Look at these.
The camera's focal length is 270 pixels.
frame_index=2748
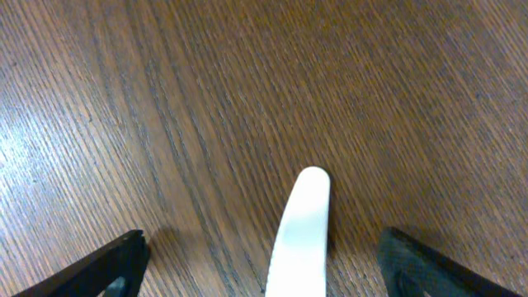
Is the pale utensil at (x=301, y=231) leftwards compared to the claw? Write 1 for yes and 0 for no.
0
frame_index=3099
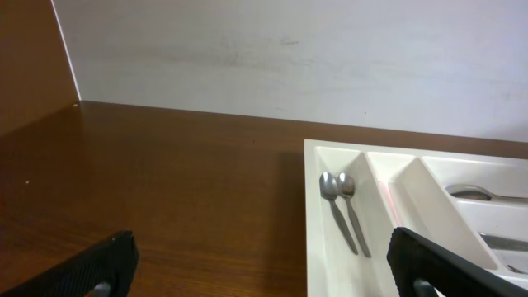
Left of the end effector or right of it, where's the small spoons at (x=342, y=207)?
Right.
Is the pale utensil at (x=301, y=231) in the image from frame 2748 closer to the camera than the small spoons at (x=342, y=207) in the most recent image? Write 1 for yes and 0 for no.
1
